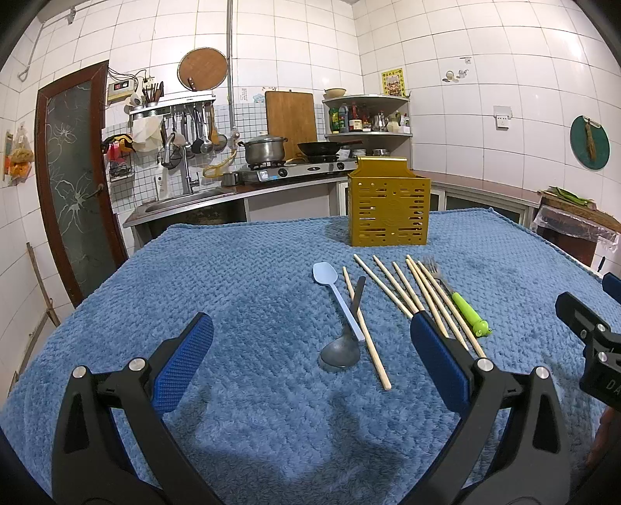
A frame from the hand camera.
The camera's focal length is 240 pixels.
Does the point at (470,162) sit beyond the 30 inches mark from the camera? Yes.
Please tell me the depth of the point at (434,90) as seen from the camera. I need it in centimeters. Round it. 142
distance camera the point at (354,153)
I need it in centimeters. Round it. 197
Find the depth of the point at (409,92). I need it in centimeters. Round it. 161
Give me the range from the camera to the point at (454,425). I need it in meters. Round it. 0.12
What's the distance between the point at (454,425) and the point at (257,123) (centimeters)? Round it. 187
